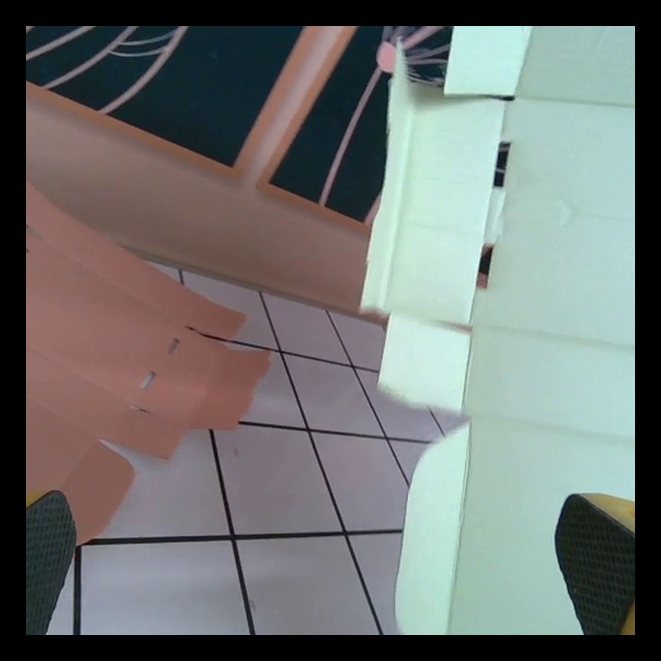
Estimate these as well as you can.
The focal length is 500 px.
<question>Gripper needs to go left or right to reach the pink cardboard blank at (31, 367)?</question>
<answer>left</answer>
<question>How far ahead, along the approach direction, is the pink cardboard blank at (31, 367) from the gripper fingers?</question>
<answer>approximately 233 mm</answer>
